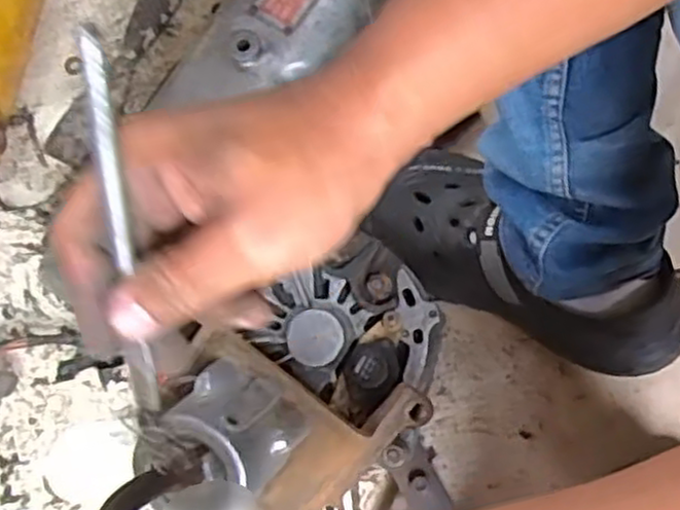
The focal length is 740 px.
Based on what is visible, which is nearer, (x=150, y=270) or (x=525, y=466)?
(x=150, y=270)

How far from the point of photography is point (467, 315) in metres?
0.612

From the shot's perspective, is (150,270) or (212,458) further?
(212,458)

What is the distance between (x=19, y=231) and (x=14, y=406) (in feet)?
0.492

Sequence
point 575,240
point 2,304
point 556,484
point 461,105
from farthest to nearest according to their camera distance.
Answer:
point 2,304, point 556,484, point 575,240, point 461,105

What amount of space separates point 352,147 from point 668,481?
15.2 centimetres

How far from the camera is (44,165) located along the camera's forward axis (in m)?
0.703

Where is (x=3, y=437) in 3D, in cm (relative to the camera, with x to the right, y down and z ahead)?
(-26.5, 14.8, 62.9)

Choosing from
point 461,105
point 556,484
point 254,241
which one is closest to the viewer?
point 254,241

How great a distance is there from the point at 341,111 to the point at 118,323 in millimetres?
106

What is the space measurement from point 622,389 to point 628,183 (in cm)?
19.5

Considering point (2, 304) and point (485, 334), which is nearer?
point (485, 334)

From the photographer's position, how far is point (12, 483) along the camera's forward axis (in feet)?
2.018

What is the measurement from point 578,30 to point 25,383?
533mm

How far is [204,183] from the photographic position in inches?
10.33

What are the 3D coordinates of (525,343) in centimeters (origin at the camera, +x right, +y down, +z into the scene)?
(15.2, 7.3, 59.3)

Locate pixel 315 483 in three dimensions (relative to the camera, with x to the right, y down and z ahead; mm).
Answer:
(-13, 122, 394)

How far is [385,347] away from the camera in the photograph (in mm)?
453

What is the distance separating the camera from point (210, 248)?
25.4 cm

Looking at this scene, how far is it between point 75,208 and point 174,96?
376 mm

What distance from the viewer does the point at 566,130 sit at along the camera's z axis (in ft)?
1.419

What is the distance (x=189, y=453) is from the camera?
1.114 feet

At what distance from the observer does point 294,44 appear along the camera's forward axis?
628 millimetres
